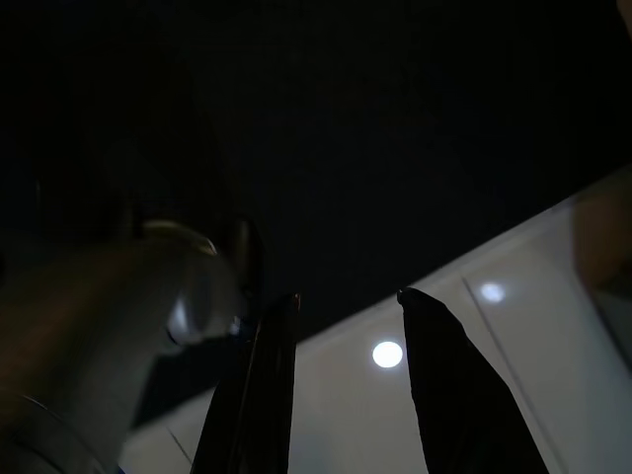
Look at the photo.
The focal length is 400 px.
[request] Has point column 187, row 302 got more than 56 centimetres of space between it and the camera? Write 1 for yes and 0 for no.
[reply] 0
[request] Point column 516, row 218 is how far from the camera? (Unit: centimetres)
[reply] It's 62.7 centimetres away.
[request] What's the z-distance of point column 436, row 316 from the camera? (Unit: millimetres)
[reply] Maybe 92 millimetres.
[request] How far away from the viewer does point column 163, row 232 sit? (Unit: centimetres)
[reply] The camera is 30.3 centimetres from point column 163, row 232.
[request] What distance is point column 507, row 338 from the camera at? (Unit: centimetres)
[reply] 65.2 centimetres, roughly.
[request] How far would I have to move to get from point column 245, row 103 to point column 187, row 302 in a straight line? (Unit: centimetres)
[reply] Around 39.4 centimetres.
